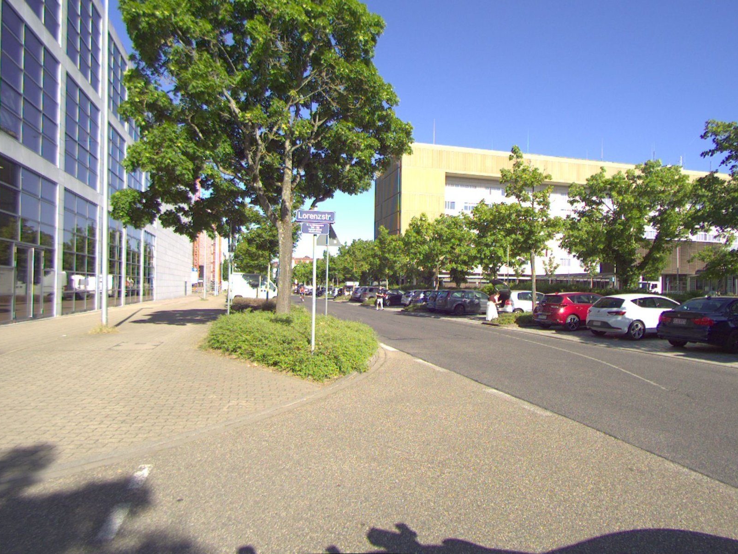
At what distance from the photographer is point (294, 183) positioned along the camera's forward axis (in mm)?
14373

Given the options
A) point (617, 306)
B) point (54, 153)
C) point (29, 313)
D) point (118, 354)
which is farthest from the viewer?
point (54, 153)

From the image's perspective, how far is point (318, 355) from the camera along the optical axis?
7.95m

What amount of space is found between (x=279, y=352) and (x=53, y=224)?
15.4 metres

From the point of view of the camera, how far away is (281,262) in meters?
12.8

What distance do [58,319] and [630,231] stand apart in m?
28.1

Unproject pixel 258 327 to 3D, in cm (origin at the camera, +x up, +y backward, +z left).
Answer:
(-97, -909, 221)

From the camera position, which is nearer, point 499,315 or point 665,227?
point 499,315

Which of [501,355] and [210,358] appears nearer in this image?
[210,358]

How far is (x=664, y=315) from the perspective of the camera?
42.5 ft

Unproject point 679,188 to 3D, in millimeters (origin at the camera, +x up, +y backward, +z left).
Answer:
(3997, -21610, -14578)

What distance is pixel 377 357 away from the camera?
9.75 metres

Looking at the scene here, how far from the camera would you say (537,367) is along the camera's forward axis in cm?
871

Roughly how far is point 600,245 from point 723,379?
22.0m

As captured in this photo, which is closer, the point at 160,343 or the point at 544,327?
the point at 160,343

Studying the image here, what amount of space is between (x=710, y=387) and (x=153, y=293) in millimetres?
39257

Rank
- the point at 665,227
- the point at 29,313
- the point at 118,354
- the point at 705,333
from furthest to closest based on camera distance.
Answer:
the point at 665,227 → the point at 29,313 → the point at 705,333 → the point at 118,354

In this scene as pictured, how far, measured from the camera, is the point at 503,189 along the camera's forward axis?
21.6 meters

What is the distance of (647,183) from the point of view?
2532 centimetres

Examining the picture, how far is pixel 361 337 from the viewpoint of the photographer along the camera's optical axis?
30.2ft

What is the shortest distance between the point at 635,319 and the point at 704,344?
90.1 inches

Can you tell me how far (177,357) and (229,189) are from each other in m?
6.80

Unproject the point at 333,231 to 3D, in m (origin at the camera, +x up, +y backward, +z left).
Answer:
(1.34, -13.99, 1.10)
